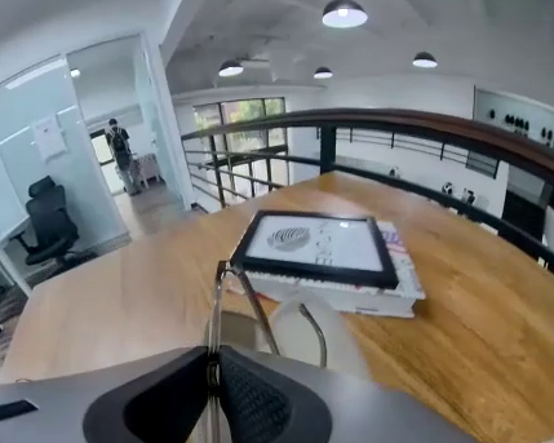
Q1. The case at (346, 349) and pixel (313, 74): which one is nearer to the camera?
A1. the case at (346, 349)

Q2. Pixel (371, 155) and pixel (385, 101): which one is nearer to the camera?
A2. pixel (385, 101)

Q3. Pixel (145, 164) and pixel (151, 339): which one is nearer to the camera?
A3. pixel (151, 339)

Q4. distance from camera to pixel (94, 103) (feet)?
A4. ~7.2 ft

